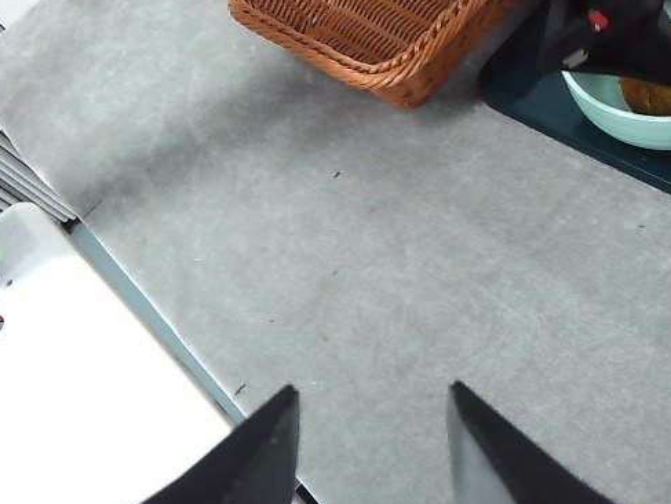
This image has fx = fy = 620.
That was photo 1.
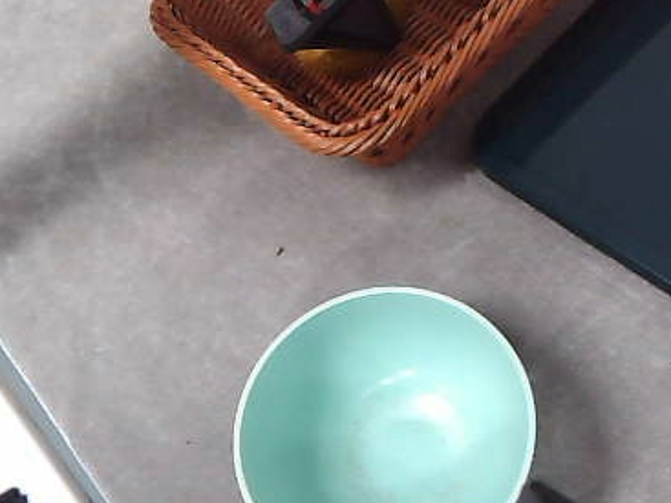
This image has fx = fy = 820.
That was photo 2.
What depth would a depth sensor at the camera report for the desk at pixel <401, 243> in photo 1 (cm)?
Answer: 38.3
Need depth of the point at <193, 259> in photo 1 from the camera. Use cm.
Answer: 44.4
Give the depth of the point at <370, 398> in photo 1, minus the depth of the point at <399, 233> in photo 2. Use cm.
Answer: -8.3
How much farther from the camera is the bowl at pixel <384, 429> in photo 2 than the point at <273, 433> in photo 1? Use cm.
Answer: 27.2
